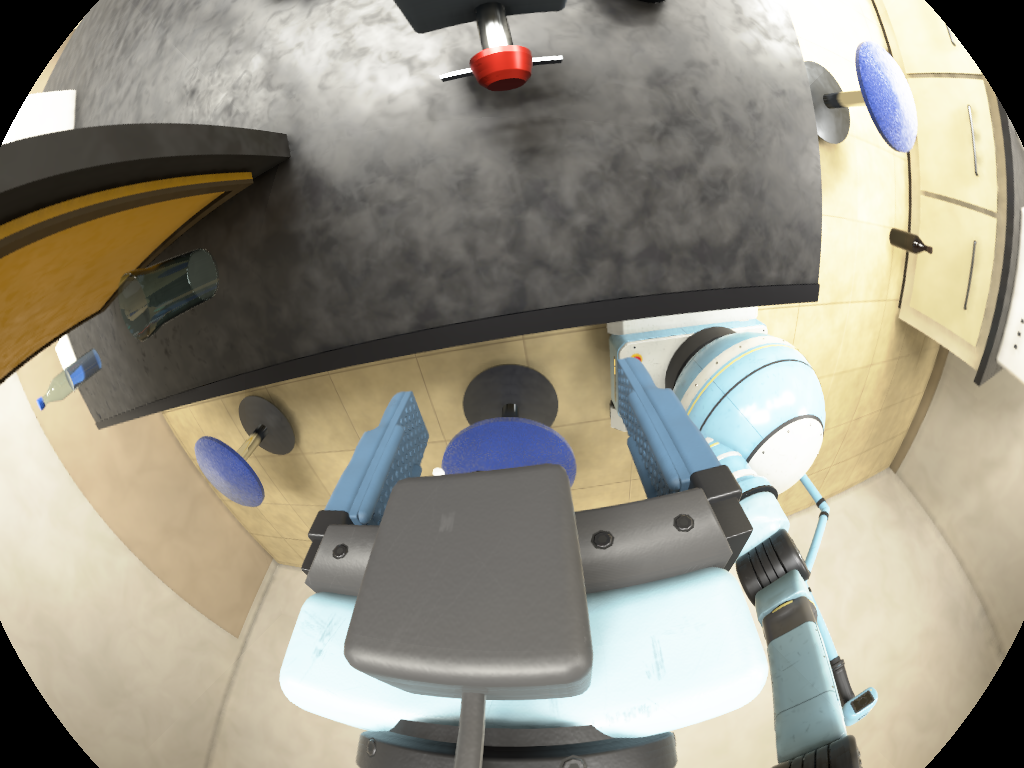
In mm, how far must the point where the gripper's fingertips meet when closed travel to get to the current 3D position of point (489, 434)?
827

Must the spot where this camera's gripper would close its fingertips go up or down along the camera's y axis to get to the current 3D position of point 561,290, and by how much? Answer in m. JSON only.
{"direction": "up", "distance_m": 0.123}

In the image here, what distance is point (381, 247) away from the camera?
0.377 meters

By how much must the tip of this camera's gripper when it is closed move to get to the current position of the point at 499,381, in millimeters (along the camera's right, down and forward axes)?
(-52, -17, 1181)

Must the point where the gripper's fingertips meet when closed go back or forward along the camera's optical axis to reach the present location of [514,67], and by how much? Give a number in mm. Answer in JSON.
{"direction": "forward", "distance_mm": 22}

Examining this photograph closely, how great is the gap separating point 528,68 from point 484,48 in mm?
43

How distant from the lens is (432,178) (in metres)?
0.336

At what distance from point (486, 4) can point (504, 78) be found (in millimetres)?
83

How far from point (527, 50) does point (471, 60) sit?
0.148 ft

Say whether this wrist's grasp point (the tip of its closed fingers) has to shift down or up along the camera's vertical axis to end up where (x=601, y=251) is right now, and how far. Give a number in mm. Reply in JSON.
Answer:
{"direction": "up", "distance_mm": 167}

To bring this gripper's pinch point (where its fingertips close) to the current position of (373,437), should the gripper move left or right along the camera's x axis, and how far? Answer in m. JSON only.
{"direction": "left", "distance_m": 0.057}

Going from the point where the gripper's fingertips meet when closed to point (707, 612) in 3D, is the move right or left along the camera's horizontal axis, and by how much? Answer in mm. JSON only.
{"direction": "right", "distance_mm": 31}

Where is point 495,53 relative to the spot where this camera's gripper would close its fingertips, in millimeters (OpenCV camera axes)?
(-15, -257, 12)

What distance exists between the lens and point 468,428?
0.989m

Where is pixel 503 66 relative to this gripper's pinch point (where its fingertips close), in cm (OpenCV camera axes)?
(-0.9, -24.9, 2.0)

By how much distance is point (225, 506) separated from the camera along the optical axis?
2070 millimetres

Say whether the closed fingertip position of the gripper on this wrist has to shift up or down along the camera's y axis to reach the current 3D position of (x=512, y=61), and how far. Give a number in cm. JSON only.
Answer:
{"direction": "up", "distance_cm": 25.3}

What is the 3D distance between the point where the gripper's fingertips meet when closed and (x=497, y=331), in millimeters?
281

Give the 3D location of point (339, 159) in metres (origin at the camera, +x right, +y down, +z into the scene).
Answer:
(-0.211, -0.275, 0.315)

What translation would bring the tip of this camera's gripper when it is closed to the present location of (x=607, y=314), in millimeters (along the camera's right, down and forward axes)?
(119, -96, 256)
